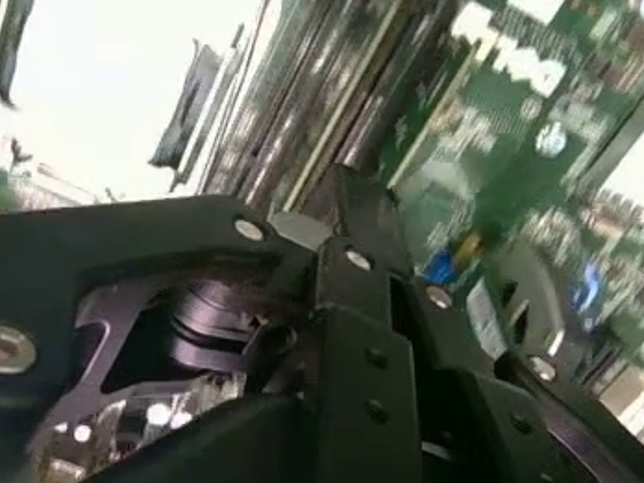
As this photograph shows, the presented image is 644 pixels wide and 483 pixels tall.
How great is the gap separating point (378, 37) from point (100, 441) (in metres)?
0.179

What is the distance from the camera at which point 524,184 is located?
0.712ft

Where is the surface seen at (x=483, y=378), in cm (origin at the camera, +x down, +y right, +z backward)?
(2.0, 2.3, -10.6)

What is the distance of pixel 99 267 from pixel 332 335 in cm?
3.1

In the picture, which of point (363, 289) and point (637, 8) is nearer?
point (363, 289)

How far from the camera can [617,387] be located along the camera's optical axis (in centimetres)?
24.9

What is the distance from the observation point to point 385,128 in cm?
20.7

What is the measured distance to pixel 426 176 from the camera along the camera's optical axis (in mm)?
216

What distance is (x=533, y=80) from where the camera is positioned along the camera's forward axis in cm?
20.0

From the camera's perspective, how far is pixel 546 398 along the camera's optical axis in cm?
11.7

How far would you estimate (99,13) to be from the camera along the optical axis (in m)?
0.187

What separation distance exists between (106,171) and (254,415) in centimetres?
14.4

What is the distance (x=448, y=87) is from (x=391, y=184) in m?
0.050

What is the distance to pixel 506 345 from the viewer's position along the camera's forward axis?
0.176 metres

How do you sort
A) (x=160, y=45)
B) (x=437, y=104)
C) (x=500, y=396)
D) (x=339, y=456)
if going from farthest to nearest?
(x=160, y=45) > (x=437, y=104) > (x=500, y=396) > (x=339, y=456)

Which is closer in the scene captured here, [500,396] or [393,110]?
[500,396]

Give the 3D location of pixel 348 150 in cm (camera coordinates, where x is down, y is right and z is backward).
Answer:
(-2.6, 0.8, -21.1)

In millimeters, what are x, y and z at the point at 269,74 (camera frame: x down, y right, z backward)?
(-45, -14, -199)

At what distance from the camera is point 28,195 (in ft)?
0.731

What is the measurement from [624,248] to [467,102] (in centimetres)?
7.1

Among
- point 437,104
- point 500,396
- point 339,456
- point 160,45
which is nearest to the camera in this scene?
point 339,456

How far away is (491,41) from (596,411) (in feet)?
0.363

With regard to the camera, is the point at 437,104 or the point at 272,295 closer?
the point at 272,295
